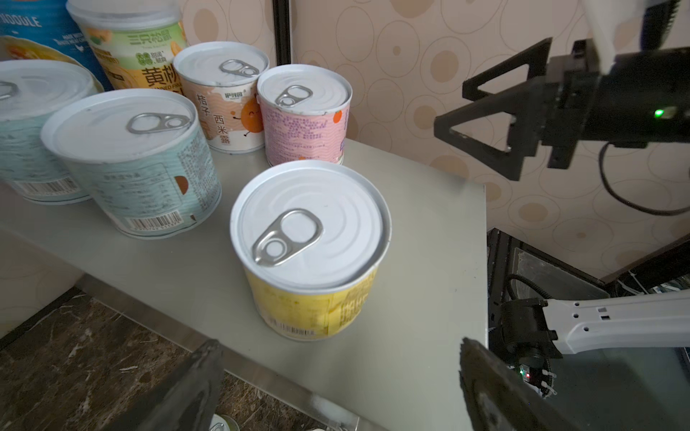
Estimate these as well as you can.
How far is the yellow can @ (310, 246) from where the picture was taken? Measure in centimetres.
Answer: Roughly 10.6 centimetres
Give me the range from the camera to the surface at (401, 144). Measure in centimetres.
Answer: Roughly 69.0 centimetres
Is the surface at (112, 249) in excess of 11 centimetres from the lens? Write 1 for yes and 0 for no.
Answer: 1
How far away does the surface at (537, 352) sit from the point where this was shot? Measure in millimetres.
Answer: Roughly 365 millimetres
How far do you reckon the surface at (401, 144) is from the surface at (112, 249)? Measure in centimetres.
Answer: Roughly 65.7 centimetres
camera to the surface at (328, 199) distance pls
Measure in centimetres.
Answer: Roughly 12.3 centimetres
